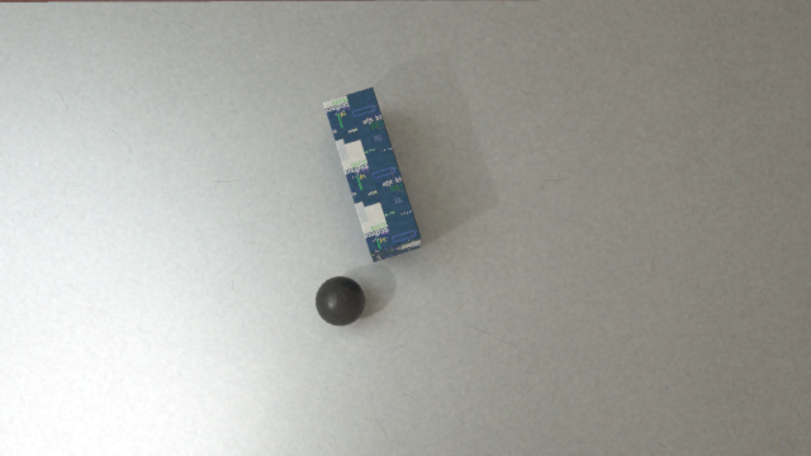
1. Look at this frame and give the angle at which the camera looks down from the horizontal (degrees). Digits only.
81
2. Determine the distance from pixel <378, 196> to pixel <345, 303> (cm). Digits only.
8.7
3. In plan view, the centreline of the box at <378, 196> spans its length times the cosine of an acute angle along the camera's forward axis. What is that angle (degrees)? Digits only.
15
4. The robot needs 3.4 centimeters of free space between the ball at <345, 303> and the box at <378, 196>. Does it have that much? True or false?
false
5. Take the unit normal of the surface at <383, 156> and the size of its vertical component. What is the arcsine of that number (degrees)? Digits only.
90
